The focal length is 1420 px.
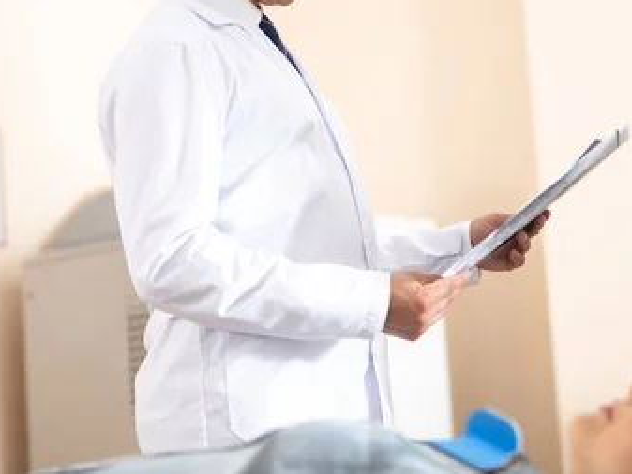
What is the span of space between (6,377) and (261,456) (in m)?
2.41

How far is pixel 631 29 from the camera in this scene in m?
3.05

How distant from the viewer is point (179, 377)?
1.63 m

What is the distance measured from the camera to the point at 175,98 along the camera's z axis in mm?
1570

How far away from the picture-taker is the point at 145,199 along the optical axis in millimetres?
1549

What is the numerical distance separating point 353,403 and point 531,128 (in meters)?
1.86

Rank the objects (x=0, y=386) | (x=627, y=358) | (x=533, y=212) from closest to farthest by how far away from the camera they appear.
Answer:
(x=533, y=212) → (x=627, y=358) → (x=0, y=386)

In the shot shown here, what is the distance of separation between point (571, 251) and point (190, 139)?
1.69 meters

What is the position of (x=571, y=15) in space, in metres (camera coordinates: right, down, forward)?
(0.57, -0.49, 3.15)

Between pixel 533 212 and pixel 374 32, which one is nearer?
pixel 533 212

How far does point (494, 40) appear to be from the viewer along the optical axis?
357cm

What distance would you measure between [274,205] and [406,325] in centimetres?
22

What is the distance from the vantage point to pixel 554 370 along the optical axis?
3.28 metres

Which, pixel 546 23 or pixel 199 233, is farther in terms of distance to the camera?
pixel 546 23

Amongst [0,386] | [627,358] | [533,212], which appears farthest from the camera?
[0,386]

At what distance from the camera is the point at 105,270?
3219 millimetres

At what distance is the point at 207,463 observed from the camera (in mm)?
1201

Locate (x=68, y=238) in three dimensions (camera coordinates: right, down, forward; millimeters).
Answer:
(-595, 4, 3454)

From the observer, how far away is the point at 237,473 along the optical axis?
117 centimetres

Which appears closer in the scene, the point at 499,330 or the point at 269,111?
the point at 269,111

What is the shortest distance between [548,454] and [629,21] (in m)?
0.95

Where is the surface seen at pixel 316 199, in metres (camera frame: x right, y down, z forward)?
(0.00, -0.04, 1.68)

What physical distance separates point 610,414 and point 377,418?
1.98ft
